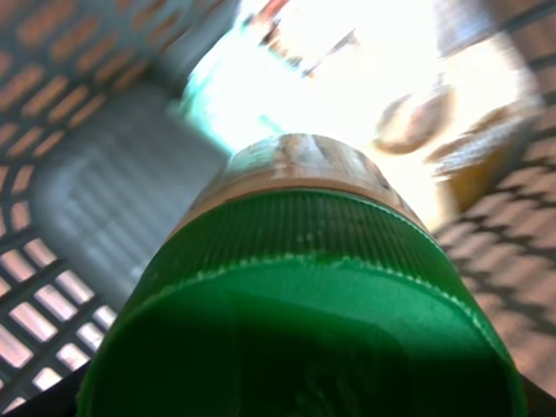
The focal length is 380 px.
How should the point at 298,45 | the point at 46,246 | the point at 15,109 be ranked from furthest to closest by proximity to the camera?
1. the point at 46,246
2. the point at 298,45
3. the point at 15,109

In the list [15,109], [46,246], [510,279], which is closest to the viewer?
[15,109]

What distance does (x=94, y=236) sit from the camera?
0.287 meters

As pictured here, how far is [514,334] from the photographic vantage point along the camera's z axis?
0.633 ft

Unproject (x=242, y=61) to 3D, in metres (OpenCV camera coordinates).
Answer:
(-0.023, -0.099, 0.255)

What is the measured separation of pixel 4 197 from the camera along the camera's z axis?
241 millimetres

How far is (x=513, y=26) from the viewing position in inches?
9.81

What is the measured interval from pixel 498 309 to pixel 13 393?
26.1 centimetres

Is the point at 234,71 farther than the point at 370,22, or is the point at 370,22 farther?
the point at 234,71

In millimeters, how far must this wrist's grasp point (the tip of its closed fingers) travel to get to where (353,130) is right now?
199

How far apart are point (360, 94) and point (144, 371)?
0.239 m

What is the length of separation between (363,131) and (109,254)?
0.209 m

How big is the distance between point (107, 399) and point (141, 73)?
237 mm

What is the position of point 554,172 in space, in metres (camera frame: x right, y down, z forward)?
(0.198, -0.026, 0.256)

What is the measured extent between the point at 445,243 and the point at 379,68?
0.457ft

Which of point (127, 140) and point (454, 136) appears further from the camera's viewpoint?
point (127, 140)

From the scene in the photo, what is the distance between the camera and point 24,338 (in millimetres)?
214

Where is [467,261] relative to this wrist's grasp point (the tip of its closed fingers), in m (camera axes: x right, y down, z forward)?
(0.127, 0.003, 0.159)

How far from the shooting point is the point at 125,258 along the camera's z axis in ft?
0.959

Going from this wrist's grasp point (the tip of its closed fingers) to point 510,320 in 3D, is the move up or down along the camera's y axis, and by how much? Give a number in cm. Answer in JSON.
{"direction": "down", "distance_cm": 2.8}

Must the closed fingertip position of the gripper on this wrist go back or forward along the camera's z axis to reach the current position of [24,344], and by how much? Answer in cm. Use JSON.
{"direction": "forward", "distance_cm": 11.7}

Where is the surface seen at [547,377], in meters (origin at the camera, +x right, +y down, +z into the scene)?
(0.127, 0.079, 0.167)

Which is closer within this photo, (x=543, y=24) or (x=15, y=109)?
(x=15, y=109)

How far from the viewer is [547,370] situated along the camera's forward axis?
17.0cm

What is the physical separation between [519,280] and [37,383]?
275 millimetres

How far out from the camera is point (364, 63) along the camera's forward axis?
24.8 centimetres

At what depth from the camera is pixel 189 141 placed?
0.917 feet
